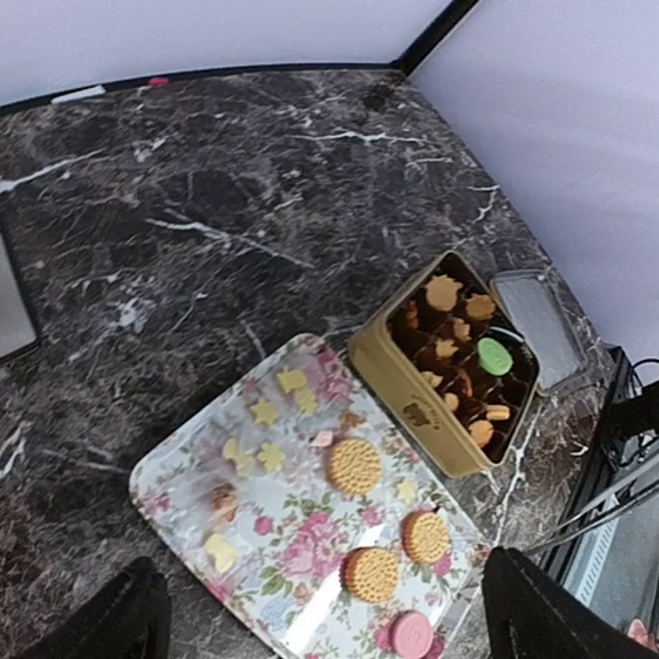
Operator: Coming at the green cookie located at (x=496, y=357) from the side nearest the gripper: is that from the left or right in the image?
Robot: left
Operator: To widen the gap between the orange-brown cookie located at (x=371, y=570) and the green cookie located at (x=496, y=357) by nudging only the green cookie located at (x=496, y=357), which side of the green cookie located at (x=496, y=357) do you touch, left or right, in the camera's view?
Robot: left
Operator: If a loop walks image rows from top to bottom, which of the orange-brown cookie located at (x=371, y=570) or the golden cookie located at (x=354, y=460) does it hit last?
Robot: the orange-brown cookie
